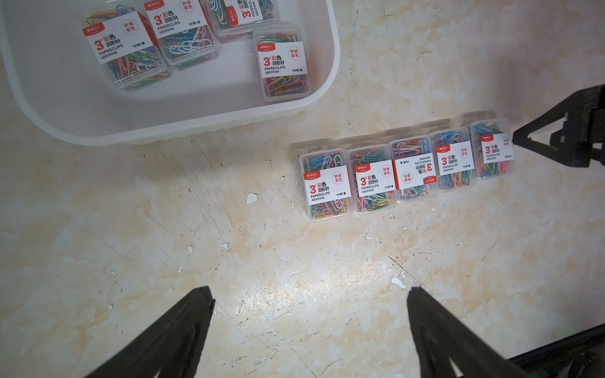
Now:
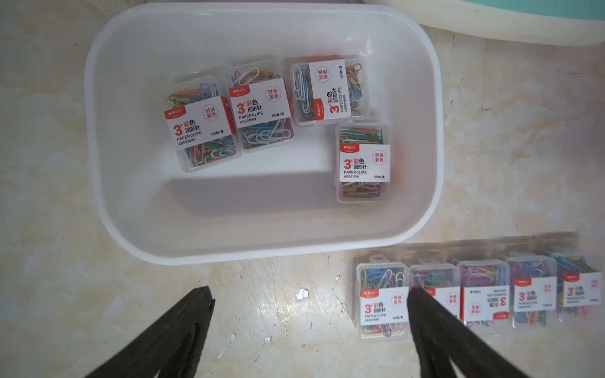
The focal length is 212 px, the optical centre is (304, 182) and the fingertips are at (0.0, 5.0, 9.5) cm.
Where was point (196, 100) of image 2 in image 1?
[113, 17]
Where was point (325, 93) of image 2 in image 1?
[236, 1]
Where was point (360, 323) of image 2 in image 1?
[308, 204]
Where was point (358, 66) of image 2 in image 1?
out of view
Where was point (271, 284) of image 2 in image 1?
[220, 193]
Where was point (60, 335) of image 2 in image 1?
[6, 277]
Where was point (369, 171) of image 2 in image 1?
[287, 66]
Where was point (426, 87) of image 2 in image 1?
out of view
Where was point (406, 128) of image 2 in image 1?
[313, 27]
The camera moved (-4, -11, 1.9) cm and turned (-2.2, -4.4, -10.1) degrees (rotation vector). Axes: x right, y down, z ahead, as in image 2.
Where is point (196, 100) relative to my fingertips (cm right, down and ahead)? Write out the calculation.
In image 1: (113, 17)
Lens distortion: small
Corrected for the turn = (113, 17) rotated by (2.2, 4.4, 10.1) degrees = (166, -15)
Shift in y = -15 - 100 = -115 px
Pixels from centre = -15 - 182 = -197 px
Depth = (focal length × move down - pixels from centre × move ahead) / shift = (212 × (-11) - (-197) × 1.9) / (-115) = (-2332 - (-374.3)) / (-115) = -1957.7 / (-115) = 17.0 cm
Right of the camera ≈ -8.7 cm
Down from the camera ≈ -6.1 cm
Offset = (right, down, depth) - fingertips = (-8.7, -6.1, 17.0) - (0.0, 5.0, 9.5) = (-8.7, -11.1, 7.5) cm
Is that point where the fingertips would close? no
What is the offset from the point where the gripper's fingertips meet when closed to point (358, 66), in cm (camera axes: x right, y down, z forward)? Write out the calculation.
In image 1: out of view, so can't triangulate
Depth by eye ≈ 18.9 cm
Right of the camera ≈ 4.9 cm
Down from the camera ≈ -9.7 cm
Offset = (right, down, depth) - fingertips = (4.9, -9.7, 18.9) - (0.0, 5.0, 9.5) = (4.9, -14.7, 9.4) cm
Is that point where the fingertips would close? no
